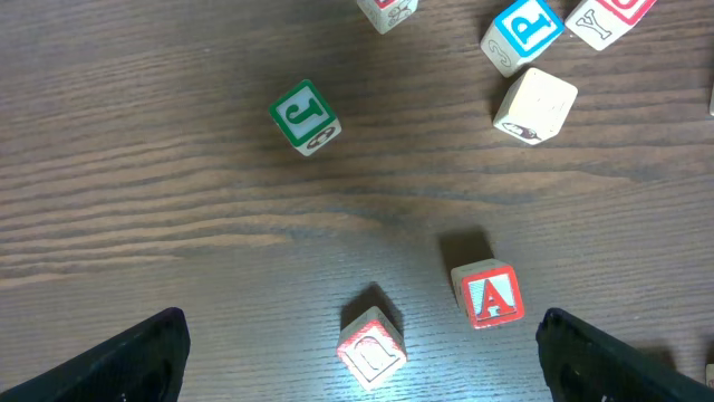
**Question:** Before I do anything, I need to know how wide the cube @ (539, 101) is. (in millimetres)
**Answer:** 34 millimetres

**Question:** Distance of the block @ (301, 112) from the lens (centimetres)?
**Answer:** 20.4 centimetres

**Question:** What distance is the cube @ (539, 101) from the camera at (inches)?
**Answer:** 7.9 inches

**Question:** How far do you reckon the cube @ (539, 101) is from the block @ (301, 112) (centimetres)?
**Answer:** 13.3 centimetres

